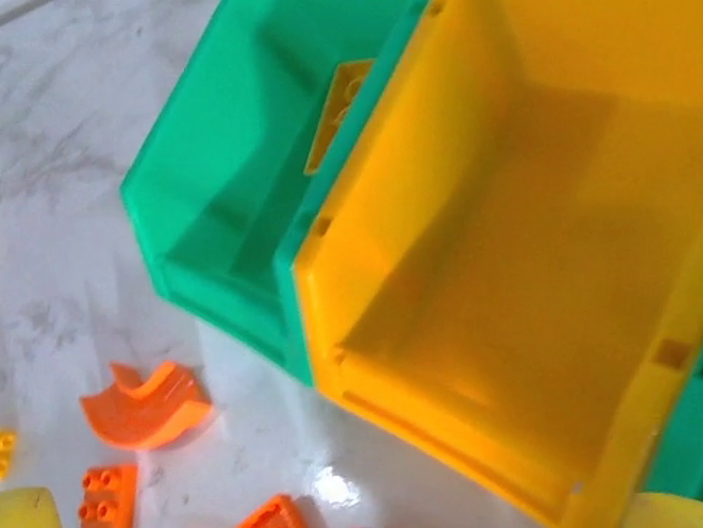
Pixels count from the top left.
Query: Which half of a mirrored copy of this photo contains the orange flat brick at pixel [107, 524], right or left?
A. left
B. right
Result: B.
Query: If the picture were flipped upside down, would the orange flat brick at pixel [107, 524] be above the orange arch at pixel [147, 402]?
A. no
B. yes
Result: B.
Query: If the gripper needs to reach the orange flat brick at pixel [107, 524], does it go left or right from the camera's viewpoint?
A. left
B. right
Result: A.
